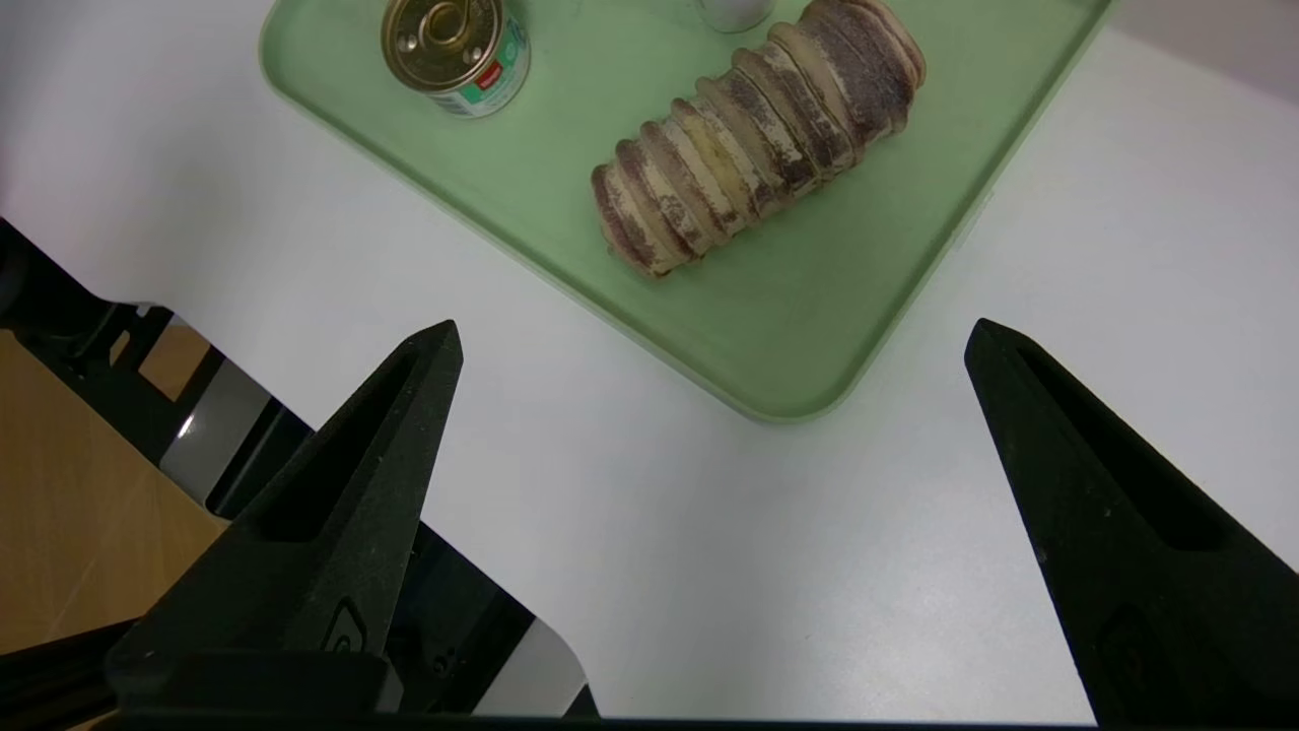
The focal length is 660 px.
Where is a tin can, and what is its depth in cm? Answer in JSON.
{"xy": [458, 54], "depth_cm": 31.4}
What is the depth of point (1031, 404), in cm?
9.0
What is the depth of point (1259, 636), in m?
0.058
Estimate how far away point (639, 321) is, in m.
0.320
